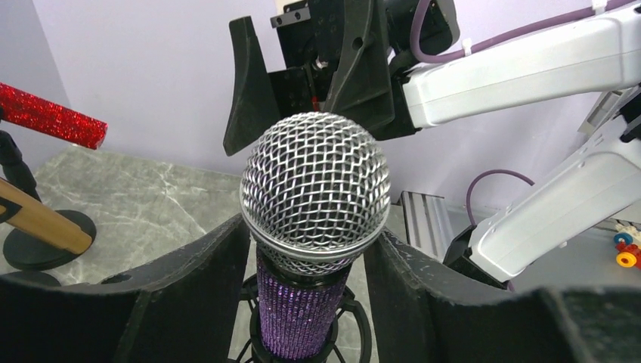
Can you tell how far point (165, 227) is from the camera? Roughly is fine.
About 0.54 metres.
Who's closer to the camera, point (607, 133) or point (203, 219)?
Point (607, 133).
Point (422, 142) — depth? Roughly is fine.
About 0.64 metres.
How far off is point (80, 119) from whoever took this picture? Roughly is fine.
About 0.40 metres.
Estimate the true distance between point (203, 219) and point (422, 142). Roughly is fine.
About 0.43 metres.
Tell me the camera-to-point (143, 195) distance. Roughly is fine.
About 0.59 metres.
